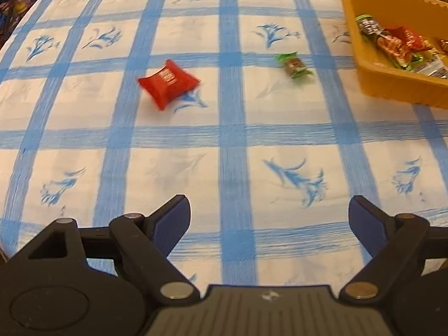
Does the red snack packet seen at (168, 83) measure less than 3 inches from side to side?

Yes.

